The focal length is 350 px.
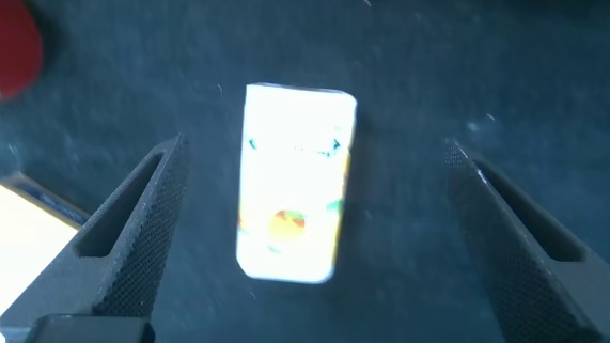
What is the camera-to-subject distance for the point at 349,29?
0.16 m

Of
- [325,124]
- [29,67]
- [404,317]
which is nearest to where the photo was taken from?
[325,124]

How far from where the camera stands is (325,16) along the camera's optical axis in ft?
0.51

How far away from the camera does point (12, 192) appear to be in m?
0.16

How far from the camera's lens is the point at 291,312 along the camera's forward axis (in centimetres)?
19.7

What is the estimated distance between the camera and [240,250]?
146mm

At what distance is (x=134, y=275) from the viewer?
7.8cm

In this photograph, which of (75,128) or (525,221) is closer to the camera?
(525,221)

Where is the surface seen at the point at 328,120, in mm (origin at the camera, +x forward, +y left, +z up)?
(129, -9, 19)

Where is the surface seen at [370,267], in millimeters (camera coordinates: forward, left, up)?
(190, -35, -52)

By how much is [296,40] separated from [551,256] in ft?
0.41

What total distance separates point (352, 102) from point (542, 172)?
11.3 cm

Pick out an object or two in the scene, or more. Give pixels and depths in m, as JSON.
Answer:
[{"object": "carton", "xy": [296, 200], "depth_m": 0.137}]

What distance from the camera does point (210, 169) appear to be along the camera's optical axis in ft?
0.57

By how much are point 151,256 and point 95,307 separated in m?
0.03

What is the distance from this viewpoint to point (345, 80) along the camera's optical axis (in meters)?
0.16

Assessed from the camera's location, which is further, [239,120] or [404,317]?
[404,317]

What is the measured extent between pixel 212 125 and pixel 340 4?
82 millimetres
